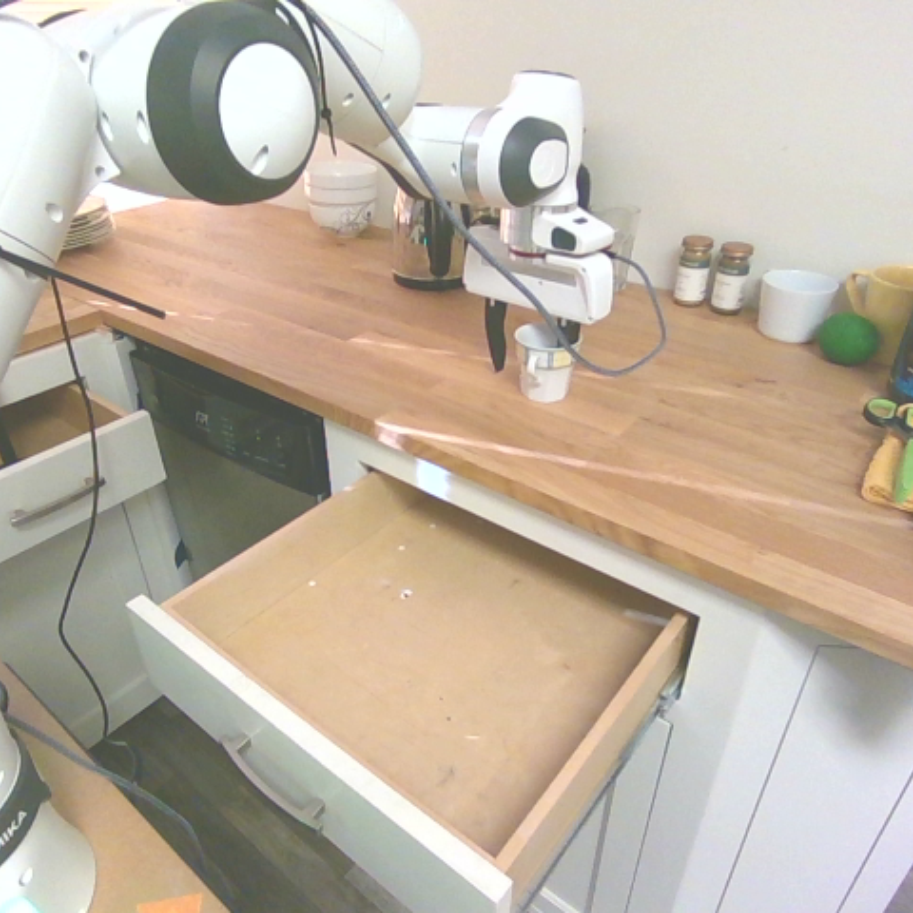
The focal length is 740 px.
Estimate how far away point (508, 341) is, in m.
0.962
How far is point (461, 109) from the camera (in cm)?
74.9
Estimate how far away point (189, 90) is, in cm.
37.4
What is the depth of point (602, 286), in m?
0.819
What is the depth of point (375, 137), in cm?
58.3
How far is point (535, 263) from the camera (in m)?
0.862
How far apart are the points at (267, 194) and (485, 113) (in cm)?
38.2
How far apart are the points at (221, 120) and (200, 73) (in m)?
0.023
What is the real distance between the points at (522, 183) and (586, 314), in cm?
17.6
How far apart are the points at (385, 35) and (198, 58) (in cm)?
19.4
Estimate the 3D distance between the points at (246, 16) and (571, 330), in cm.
56.0
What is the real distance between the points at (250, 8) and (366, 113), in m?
0.161
